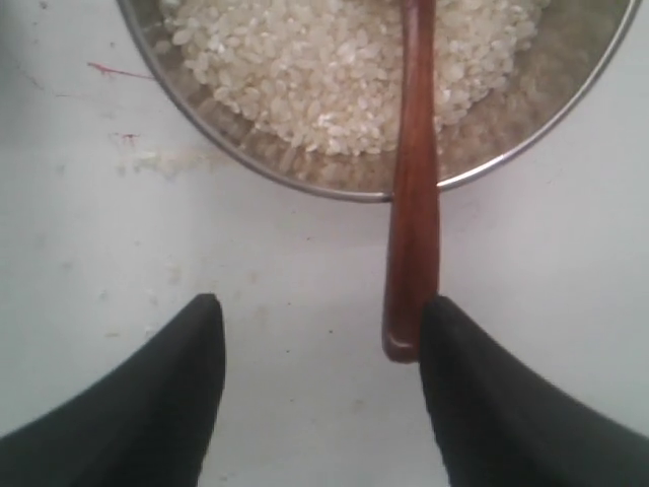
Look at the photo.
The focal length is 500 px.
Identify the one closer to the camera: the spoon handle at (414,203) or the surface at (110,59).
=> spoon handle at (414,203)
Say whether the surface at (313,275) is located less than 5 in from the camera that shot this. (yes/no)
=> no
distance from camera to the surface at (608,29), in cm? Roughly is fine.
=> 14
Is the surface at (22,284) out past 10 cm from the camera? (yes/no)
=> yes
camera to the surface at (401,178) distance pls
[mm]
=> 140
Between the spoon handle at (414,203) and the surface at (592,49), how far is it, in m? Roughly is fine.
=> 0.07
